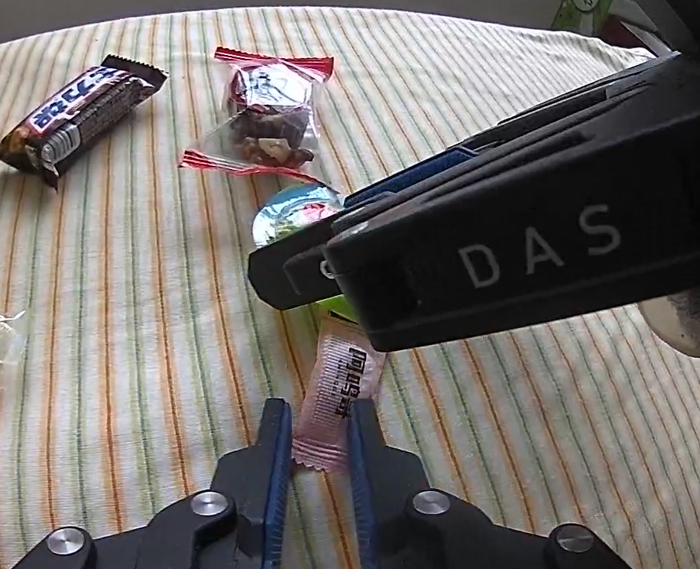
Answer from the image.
Is point (325, 203) less than 9 centimetres away from where the picture was taken? (yes/no)
no

Camera-to-point (122, 25) range in cm? Digits only.
22.3

how much further is point (328, 458) than point (455, 543) from the cam
(in cm) Digits only.
5.0

What is the distance between the camera and point (164, 382) in cm? Digits only.
12.2

Depth estimate for point (119, 138), please. (in cm) Digits only.
17.2

Quick check: how far is point (325, 203) from point (119, 138) in cm? Digits only.
9.7

